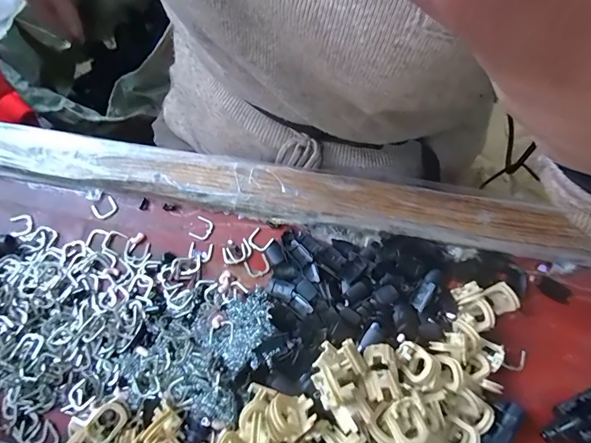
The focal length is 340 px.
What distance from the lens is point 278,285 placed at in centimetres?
27.7

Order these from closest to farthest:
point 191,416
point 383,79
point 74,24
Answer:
point 383,79, point 191,416, point 74,24

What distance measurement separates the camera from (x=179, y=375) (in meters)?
0.241

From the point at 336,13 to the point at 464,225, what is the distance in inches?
7.71

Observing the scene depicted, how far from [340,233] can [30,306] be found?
0.256m

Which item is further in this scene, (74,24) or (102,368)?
(74,24)

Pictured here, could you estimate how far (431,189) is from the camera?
0.293m

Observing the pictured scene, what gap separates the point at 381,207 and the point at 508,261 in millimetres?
113

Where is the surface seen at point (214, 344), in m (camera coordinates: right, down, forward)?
(-0.061, 0.093, 0.251)

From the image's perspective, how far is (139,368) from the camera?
0.815 feet

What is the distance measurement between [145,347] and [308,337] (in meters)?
0.122

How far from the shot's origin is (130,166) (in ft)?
0.992

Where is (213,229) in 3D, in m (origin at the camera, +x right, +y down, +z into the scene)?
(-0.072, 0.008, 0.295)

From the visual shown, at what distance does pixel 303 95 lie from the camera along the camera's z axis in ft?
0.717

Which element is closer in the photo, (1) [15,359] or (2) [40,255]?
(1) [15,359]

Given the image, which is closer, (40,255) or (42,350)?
(42,350)

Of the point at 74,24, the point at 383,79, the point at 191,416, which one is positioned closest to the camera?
the point at 383,79

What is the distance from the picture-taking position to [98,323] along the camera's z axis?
0.857ft

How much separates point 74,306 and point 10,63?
20.52 inches

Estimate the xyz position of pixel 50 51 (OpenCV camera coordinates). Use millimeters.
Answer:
(-444, -306, 631)

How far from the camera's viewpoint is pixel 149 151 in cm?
30.4

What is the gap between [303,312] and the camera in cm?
26.2

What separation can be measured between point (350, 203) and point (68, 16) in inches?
18.87
